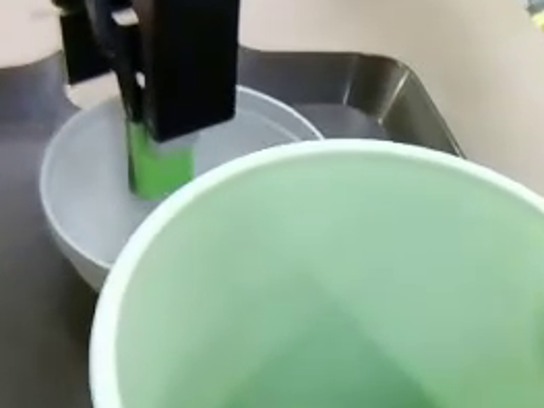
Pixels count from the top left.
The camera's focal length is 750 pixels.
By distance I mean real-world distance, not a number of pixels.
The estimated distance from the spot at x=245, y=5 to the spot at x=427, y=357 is 15.4 inches.
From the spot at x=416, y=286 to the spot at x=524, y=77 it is 15.1 inches.
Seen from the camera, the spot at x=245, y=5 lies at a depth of 19.4 inches.
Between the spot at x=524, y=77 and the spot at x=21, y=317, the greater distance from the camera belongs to the spot at x=524, y=77.
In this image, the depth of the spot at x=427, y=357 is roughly 5.6 inches.
